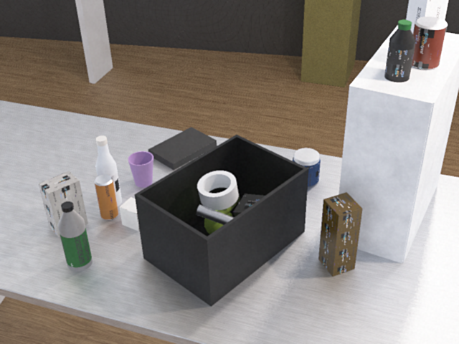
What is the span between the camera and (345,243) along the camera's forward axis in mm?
1548

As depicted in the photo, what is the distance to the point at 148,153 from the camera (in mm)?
1934

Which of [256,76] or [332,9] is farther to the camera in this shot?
[256,76]

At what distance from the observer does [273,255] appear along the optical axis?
1.666 meters

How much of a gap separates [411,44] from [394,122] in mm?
180

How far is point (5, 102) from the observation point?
2.417m

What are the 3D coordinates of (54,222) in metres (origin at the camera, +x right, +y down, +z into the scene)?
(-0.495, 0.143, 1.731)

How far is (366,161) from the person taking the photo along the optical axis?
1.520 metres

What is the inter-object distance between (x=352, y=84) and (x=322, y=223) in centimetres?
37.0

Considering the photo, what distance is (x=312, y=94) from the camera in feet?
14.304

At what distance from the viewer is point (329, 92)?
14.370 ft

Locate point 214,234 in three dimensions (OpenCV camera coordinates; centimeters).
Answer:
(-3.4, 14.5, 141.6)

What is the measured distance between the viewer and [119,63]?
485.9 centimetres

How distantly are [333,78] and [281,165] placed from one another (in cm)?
288.7

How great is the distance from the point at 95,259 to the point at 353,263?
69.4 centimetres

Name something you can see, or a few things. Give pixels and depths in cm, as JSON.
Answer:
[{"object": "box", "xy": [182, 147], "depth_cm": 207.4}]

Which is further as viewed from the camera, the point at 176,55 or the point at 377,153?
the point at 176,55
